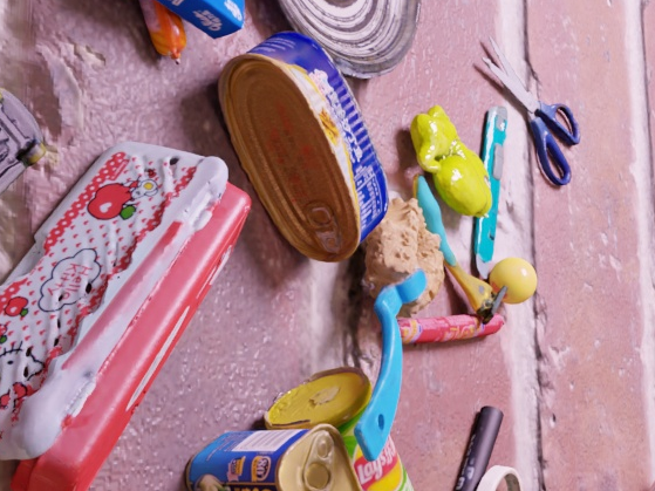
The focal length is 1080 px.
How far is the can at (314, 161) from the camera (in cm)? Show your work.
Edges: (255, 46), (350, 254)
Real span parallel to the image plane ≈ 14.9 cm
Span in the image = √((350 - 255)² + (254 - 46)²) = 229 px
Depth = focal length · real span / span in the image = 1080 · 14.9 / 229 = 70.3 cm
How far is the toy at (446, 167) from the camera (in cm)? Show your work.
Edges: (420, 113), (483, 216)
Real span parallel to the image plane ≈ 9.7 cm
Span in the image = √((483 - 420)² + (216 - 113)²) = 121 px
Depth = focal length · real span / span in the image = 1080 · 9.7 / 121 = 86.6 cm
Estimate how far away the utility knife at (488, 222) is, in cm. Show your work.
Edges: (497, 106), (480, 275)
Real span parallel to the image plane ≈ 14.6 cm
Span in the image = √((497 - 480)² + (275 - 106)²) = 170 px
Depth = focal length · real span / span in the image = 1080 · 14.6 / 170 = 92.8 cm
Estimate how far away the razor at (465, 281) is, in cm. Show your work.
Edges: (415, 182), (496, 311)
Real span parallel to the image plane ≈ 12.1 cm
Span in the image = √((496 - 415)² + (311 - 182)²) = 152 px
Depth = focal length · real span / span in the image = 1080 · 12.1 / 152 = 86.0 cm
